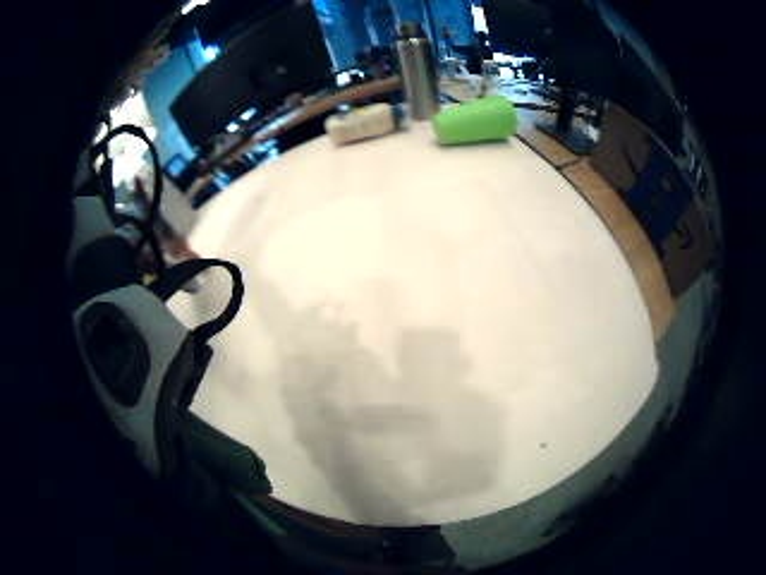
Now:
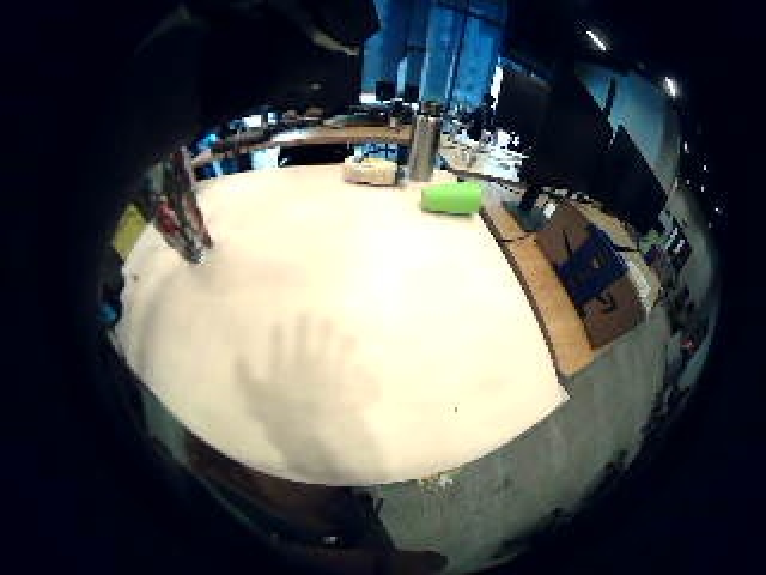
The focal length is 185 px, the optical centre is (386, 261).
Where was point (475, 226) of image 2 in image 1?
[517, 153]
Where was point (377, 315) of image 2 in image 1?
[405, 315]
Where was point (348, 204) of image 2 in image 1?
[345, 170]
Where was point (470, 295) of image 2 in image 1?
[544, 251]
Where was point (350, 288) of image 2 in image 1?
[360, 280]
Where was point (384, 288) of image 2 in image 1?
[410, 269]
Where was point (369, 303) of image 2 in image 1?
[392, 297]
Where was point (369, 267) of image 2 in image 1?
[384, 241]
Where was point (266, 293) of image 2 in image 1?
[260, 311]
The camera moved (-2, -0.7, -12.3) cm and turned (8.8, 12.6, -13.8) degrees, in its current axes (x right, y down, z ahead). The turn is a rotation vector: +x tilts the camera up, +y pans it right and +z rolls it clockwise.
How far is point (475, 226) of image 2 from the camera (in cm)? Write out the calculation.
Match in image 1: (517, 153)
Lens distortion: too large to triangulate
Depth ≈ 49.5 cm
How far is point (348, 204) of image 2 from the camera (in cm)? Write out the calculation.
Match in image 1: (345, 170)
Lens distortion: too large to triangulate
Depth ≈ 48.9 cm
